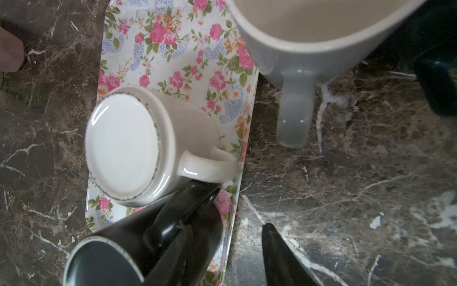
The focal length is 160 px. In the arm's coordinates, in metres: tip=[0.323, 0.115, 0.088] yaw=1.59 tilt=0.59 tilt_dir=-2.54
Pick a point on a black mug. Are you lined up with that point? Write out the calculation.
Black mug: pixel (126, 254)
Where the gripper would land: (252, 194)
Error right in the picture ~ -0.051 m
Error up in the picture ~ -0.008 m
Picture right, in the arm's axes = (cos(yaw), sin(yaw)) = (cos(1.59), sin(1.59)) = (-0.019, 1.000)
Picture up, in the arm's axes = (-sin(yaw), cos(yaw)) = (-1.000, -0.019)
Move = error right * picture right + error up * picture up = -0.051 * (-0.019, 1.000) + (-0.008) * (-1.000, -0.019) = (0.009, -0.051) m
Target = tip + move = (0.323, 0.115) + (0.009, -0.051) = (0.332, 0.064) m
Length of the move = sqrt(0.009**2 + (-0.051)**2) = 0.052 m
Lined up (within 0.02 m)? 0.052 >= 0.02, so no
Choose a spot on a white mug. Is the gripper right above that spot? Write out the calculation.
White mug: pixel (151, 146)
Where the gripper would land: (252, 194)
Error right in the picture ~ -0.047 m
Error up in the picture ~ 0.048 m
Picture right, in the arm's axes = (cos(yaw), sin(yaw)) = (cos(1.59), sin(1.59)) = (-0.019, 1.000)
Picture up, in the arm's axes = (-sin(yaw), cos(yaw)) = (-1.000, -0.019)
Move = error right * picture right + error up * picture up = -0.047 * (-0.019, 1.000) + 0.048 * (-1.000, -0.019) = (-0.047, -0.048) m
Target = tip + move = (0.323, 0.115) + (-0.047, -0.048) = (0.276, 0.067) m
Length of the move = sqrt((-0.047)**2 + (-0.048)**2) = 0.067 m
Lined up (within 0.02 m)? 0.067 >= 0.02, so no
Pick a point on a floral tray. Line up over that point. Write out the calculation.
Floral tray: pixel (173, 48)
Where the gripper would land: (252, 194)
Error right in the picture ~ -0.092 m
Error up in the picture ~ 0.157 m
Picture right, in the arm's axes = (cos(yaw), sin(yaw)) = (cos(1.59), sin(1.59)) = (-0.019, 1.000)
Picture up, in the arm's axes = (-sin(yaw), cos(yaw)) = (-1.000, -0.019)
Move = error right * picture right + error up * picture up = -0.092 * (-0.019, 1.000) + 0.157 * (-1.000, -0.019) = (-0.155, -0.095) m
Target = tip + move = (0.323, 0.115) + (-0.155, -0.095) = (0.168, 0.020) m
Length of the move = sqrt((-0.155)**2 + (-0.095)**2) = 0.182 m
Lined up before the move (within 0.02 m)? 0.182 >= 0.02, so no
